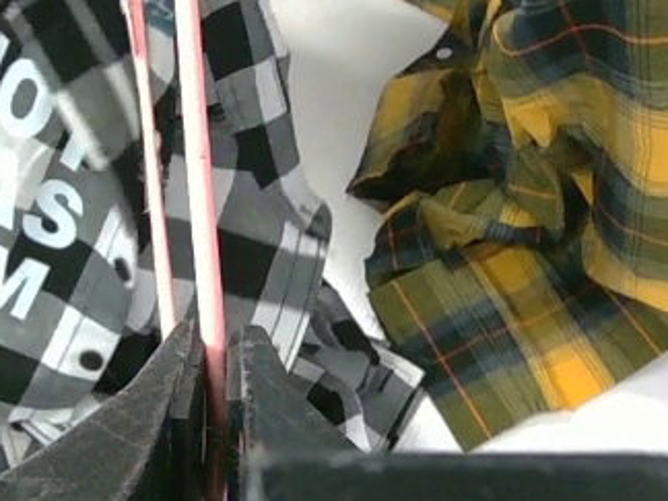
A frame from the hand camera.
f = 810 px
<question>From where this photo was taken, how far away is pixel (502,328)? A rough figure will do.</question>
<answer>It's roughly 57 centimeters from the lens.</answer>
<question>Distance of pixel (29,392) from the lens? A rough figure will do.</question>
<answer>It's roughly 43 centimeters from the lens.</answer>
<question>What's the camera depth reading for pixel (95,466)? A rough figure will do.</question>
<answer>8 centimeters or so.</answer>
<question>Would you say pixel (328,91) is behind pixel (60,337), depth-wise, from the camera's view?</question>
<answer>yes</answer>
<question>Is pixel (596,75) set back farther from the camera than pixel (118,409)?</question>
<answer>yes</answer>
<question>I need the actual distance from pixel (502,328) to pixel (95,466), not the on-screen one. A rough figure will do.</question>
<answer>Estimated: 51 centimeters.</answer>
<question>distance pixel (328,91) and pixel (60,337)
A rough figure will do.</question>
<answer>About 36 centimeters apart.</answer>
